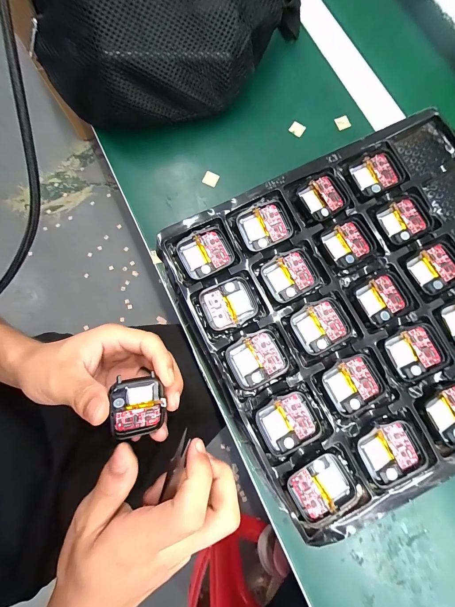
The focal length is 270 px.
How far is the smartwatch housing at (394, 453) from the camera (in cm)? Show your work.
Edge pixels: (366, 468), (417, 439)
Actual size ≈ 4.2 cm
Size in the image = √((417 − 366)² + (468 − 439)²) = 59 px
Depth = focal length × actual size / size in the image = 270 × 4.2 / 59 = 19.2 cm
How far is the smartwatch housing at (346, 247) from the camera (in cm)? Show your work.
Edge pixels: (335, 226), (358, 262)
Actual size ≈ 3.7 cm
Size in the image = √((358 − 335)² + (262 − 226)²) = 43 px
Depth = focal length × actual size / size in the image = 270 × 3.7 / 43 = 23.2 cm
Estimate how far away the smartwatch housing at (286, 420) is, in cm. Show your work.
Edge pixels: (262, 437), (310, 410)
Actual size ≈ 4.1 cm
Size in the image = √((310 − 262)² + (437 − 410)²) = 55 px
Depth = focal length × actual size / size in the image = 270 × 4.1 / 55 = 20.1 cm
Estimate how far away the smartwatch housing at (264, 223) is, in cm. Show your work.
Edge pixels: (241, 236), (285, 215)
Actual size ≈ 4.1 cm
Size in the image = √((285 − 241)² + (236 − 215)²) = 49 px
Depth = focal length × actual size / size in the image = 270 × 4.1 / 49 = 22.6 cm
